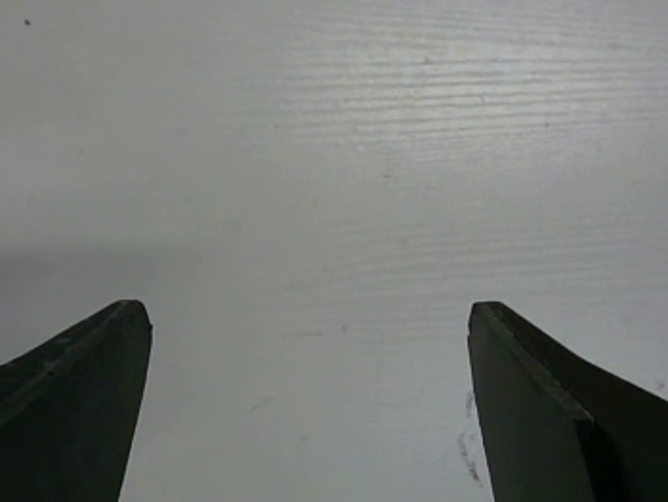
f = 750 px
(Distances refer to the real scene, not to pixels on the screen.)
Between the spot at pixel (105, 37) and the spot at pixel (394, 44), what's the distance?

106 mm

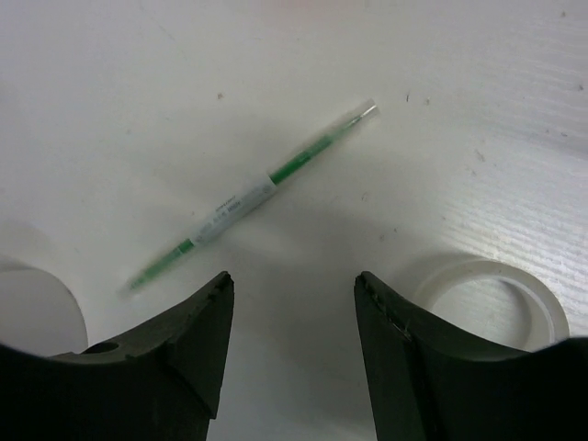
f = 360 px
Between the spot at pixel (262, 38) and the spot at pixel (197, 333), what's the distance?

135 mm

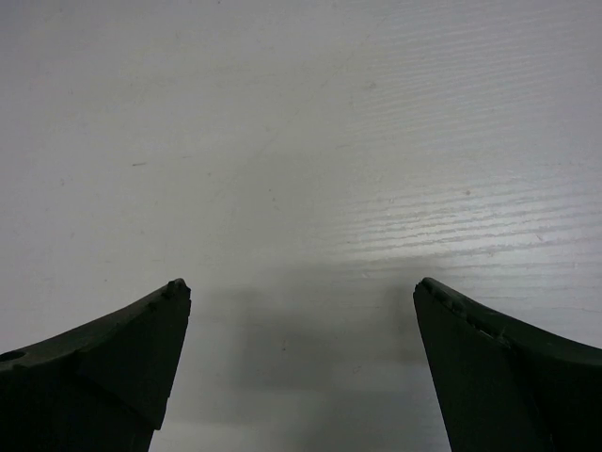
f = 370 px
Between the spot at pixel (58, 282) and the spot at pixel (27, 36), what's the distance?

186 mm

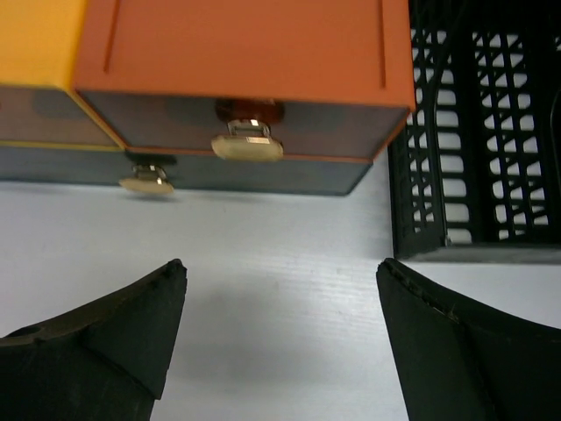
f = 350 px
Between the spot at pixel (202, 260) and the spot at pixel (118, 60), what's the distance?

172 mm

